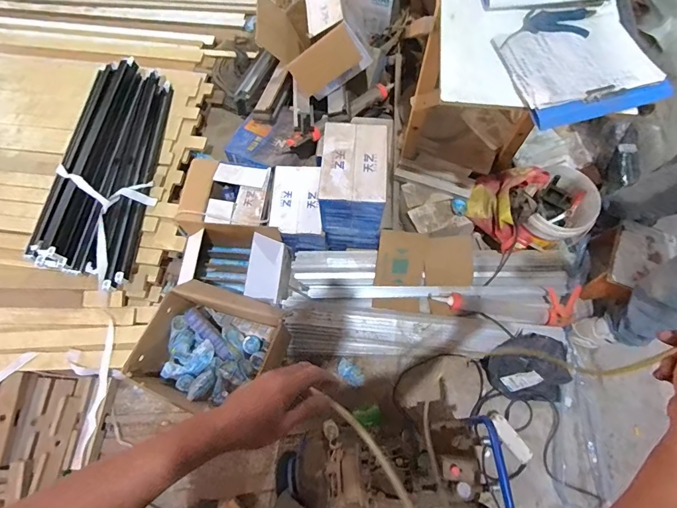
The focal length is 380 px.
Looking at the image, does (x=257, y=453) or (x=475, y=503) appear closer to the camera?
(x=475, y=503)

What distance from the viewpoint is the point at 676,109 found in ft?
6.103

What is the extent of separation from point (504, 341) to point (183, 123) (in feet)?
5.440

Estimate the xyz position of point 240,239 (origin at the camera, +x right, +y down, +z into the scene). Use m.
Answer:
(-0.374, -0.054, 1.431)

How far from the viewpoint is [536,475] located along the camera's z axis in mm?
1360

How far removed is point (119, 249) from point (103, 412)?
2.003 feet

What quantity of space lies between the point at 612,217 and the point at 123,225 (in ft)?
6.470

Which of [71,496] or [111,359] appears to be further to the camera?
[111,359]

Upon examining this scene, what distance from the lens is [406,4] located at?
1.783 meters

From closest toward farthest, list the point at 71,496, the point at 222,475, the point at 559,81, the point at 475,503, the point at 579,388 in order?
the point at 71,496, the point at 559,81, the point at 475,503, the point at 222,475, the point at 579,388

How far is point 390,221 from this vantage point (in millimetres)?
1663

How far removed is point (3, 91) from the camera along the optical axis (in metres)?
1.843

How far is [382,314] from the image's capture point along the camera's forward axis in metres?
1.466

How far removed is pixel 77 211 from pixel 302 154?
37.58 inches

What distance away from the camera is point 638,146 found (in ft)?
5.966

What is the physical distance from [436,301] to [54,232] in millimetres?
1482

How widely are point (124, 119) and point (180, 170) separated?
12.21 inches

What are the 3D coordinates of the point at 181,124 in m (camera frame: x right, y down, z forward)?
(-0.729, -0.601, 1.740)

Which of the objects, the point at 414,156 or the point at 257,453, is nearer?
the point at 257,453

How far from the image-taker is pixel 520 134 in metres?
1.334

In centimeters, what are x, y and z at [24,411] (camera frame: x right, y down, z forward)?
(-115.4, 57.8, 137.6)

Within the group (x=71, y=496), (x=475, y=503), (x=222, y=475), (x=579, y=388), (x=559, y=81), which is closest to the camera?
(x=71, y=496)

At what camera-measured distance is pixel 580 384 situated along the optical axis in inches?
58.14
